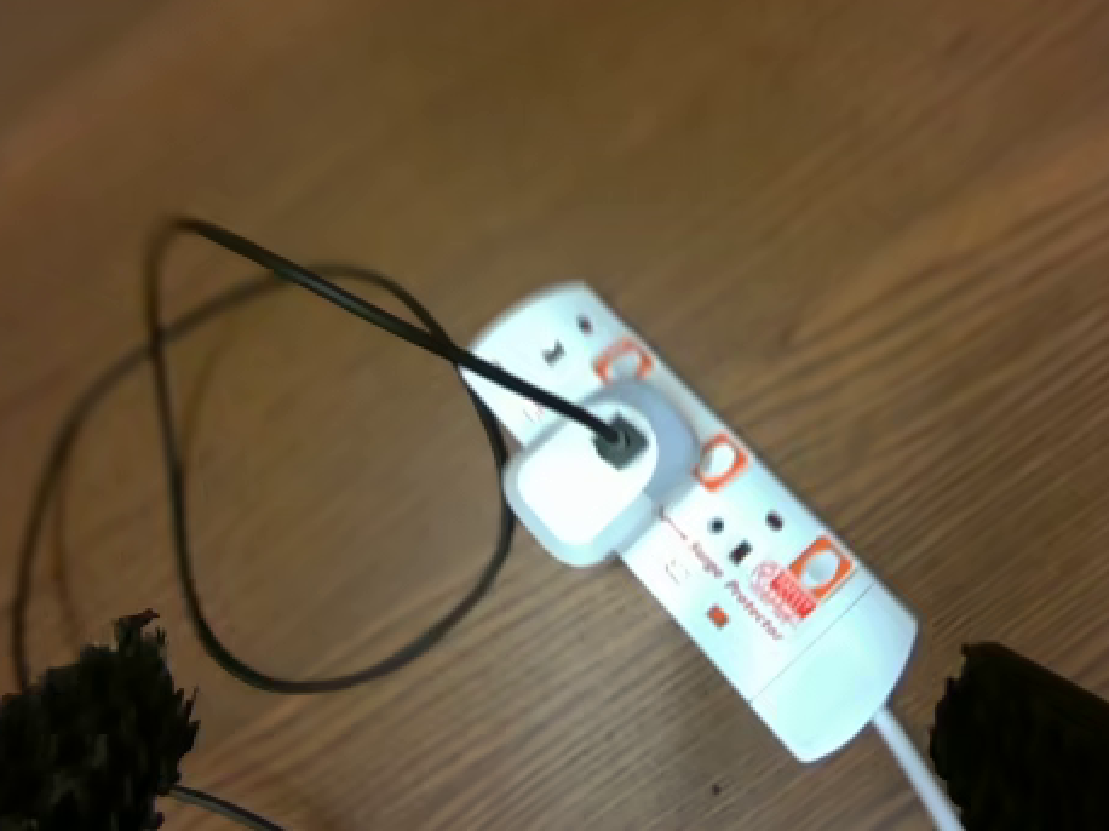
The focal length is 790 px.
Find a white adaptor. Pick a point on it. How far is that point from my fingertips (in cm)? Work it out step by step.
Where the fingertips would meet: pixel (575, 680), depth ≈ 9.5 cm
White adaptor: pixel (790, 616), depth ≈ 28.3 cm
Ahead = object depth − fingertip depth = 28.3 − 9.5 = 18.8 cm
Right of the fingertips ≈ 7.7 cm
Down from the fingertips ≈ 4.6 cm
Straight-line distance = √(ahead² + right² + down²) = √(18.8² + 7.7² + 4.6²) = 20.8 cm
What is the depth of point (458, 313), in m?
0.366
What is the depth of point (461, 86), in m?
0.394
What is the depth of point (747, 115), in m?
0.358
